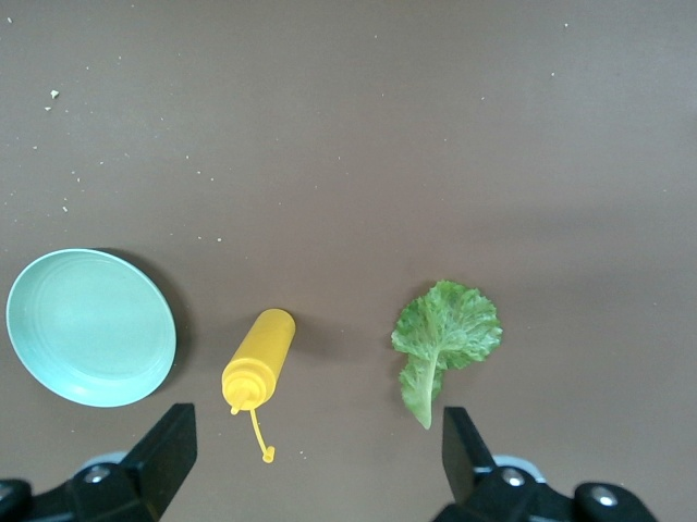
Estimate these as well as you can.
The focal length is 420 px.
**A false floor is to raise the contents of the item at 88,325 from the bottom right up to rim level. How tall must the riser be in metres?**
0.021

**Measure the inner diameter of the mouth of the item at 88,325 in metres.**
0.188

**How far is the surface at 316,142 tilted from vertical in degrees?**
90

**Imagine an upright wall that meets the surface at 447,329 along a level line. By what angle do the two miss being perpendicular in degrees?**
11

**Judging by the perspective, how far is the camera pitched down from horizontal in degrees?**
76

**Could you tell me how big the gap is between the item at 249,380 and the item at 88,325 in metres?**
0.102

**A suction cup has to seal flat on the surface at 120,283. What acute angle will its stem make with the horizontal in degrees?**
82

